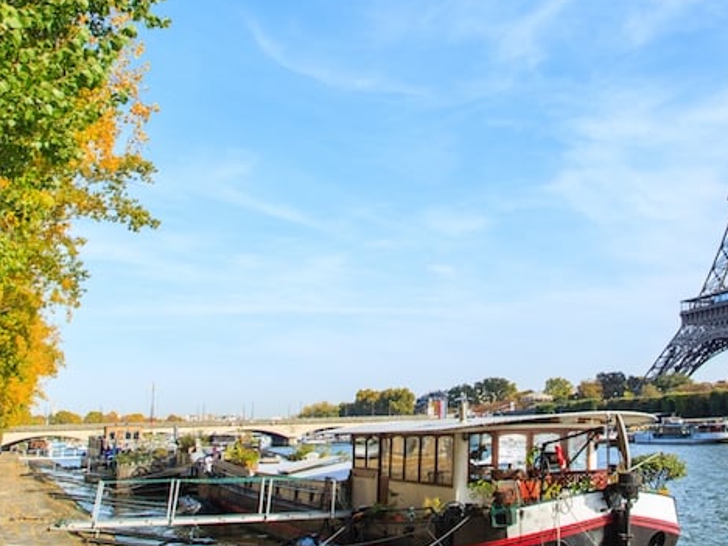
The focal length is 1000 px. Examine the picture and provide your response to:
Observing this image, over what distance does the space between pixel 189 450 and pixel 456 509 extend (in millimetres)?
36720

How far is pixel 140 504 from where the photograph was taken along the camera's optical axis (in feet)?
135

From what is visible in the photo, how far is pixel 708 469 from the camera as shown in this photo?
60705 millimetres

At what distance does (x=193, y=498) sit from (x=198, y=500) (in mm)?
785

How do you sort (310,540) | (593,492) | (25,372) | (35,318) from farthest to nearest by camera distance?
(25,372) → (35,318) → (310,540) → (593,492)

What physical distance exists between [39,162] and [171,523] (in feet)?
26.3

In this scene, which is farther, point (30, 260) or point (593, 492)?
point (30, 260)

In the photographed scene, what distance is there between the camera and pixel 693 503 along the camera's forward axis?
39.2 m

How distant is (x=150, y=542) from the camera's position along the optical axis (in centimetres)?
2938

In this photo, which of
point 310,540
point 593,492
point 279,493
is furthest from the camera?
point 279,493

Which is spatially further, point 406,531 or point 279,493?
point 279,493

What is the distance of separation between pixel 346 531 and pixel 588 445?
19.3ft

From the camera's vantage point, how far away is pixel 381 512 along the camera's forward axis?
843 inches

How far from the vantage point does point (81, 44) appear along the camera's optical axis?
42.9 ft

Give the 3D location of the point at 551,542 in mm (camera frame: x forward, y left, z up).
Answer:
(17826, -3379, -4850)

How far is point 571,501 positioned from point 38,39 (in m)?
11.7

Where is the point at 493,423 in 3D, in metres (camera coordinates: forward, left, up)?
(18.85, -2.47, -2.86)

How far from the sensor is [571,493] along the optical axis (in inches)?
718

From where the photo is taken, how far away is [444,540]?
19.0m

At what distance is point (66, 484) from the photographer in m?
56.0

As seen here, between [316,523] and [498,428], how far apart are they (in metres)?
7.66

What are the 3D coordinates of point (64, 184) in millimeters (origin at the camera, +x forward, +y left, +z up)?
(24635, 7141, 2122)

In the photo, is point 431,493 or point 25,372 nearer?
point 431,493
